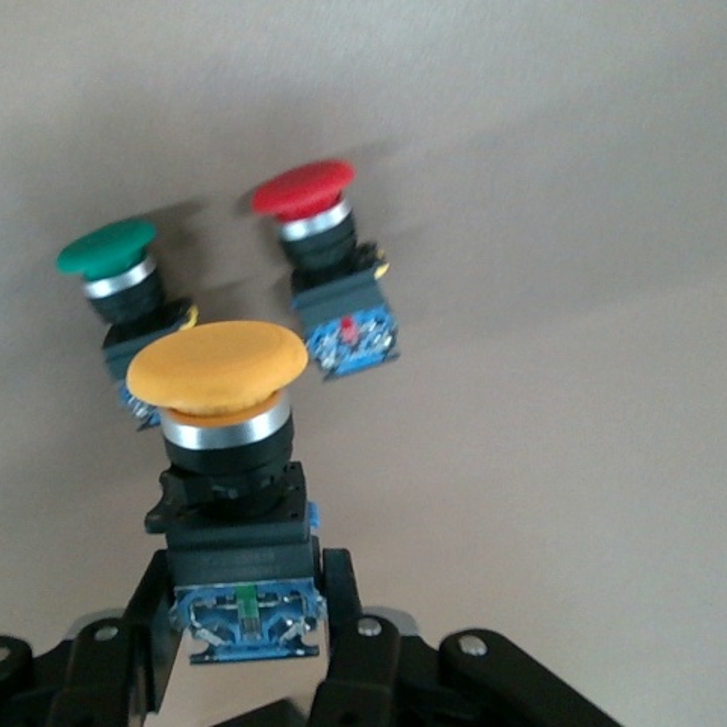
After the wrist spins the camera 360 degrees about its viewing axis, where does the yellow button at [221, 373] appear, left or right? Format: JSON -> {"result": "left"}
For someone standing behind the camera and looking the same way, is the yellow button at [221, 373] to their right or left? Format: JSON -> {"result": "left"}
